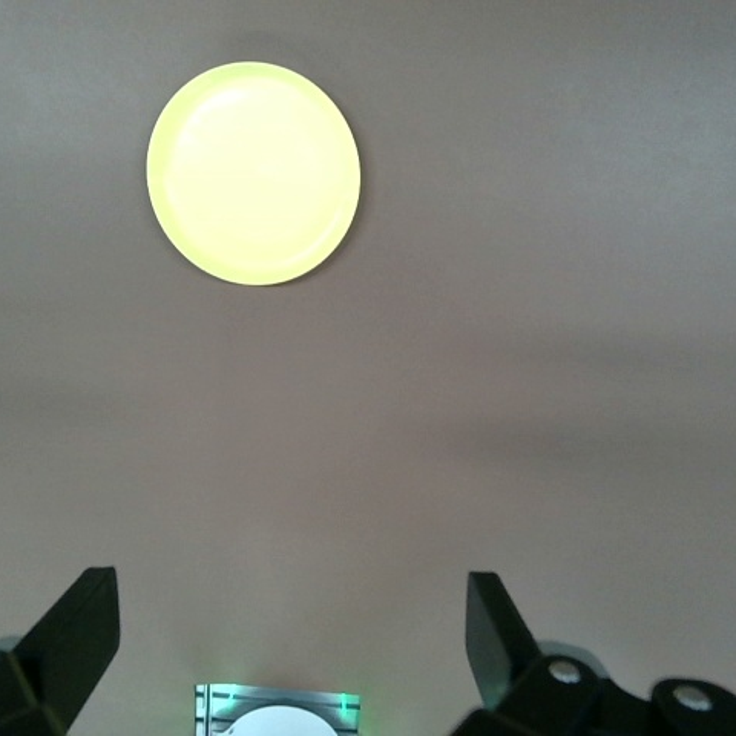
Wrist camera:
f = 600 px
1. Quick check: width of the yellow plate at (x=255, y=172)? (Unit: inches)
That'd be about 7.4 in.
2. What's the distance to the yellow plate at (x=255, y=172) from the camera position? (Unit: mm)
Roughly 525 mm.
